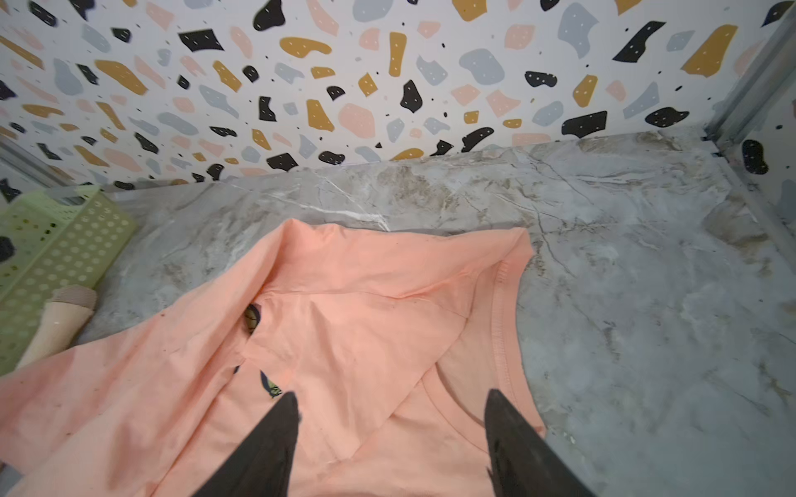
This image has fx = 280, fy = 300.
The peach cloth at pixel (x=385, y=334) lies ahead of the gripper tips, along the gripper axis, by 6.8 inches.
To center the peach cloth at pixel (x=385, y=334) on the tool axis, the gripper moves 0.1 inches to the left and 5.2 inches down.
